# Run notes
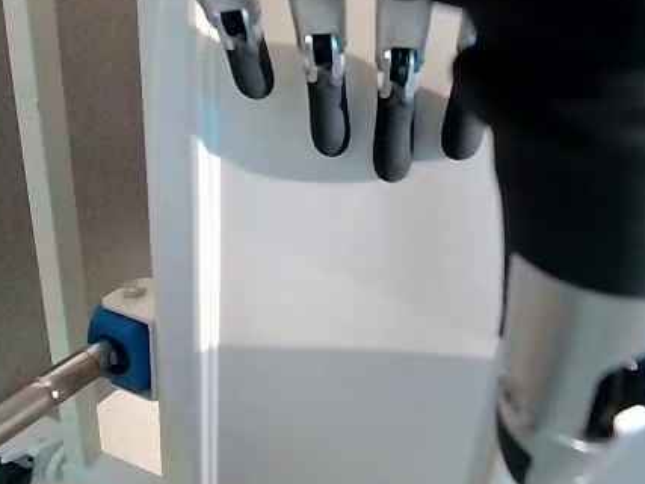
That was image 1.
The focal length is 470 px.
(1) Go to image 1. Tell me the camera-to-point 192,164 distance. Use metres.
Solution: About 0.184 metres.
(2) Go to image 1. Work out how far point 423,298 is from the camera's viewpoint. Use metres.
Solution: About 0.161 metres.
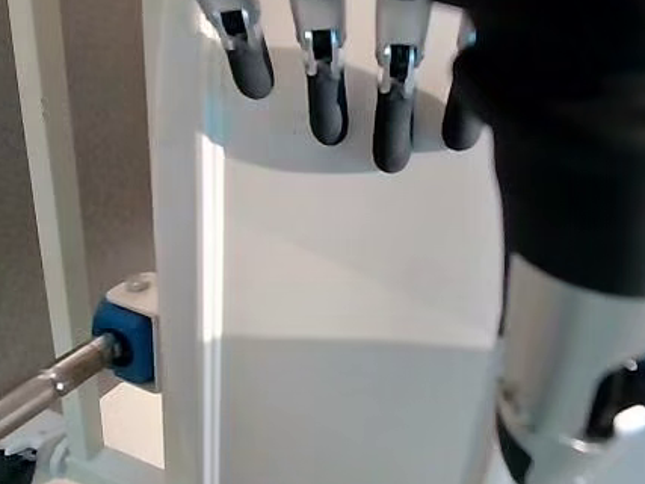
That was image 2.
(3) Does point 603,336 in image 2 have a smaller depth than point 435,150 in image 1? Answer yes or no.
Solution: Yes.
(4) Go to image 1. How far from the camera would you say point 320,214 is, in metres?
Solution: About 0.171 metres.
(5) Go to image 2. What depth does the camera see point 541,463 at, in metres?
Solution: About 0.071 metres.
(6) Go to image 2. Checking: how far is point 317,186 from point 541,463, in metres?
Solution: About 0.119 metres.
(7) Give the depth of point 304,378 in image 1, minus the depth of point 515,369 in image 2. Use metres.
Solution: 0.123 metres.
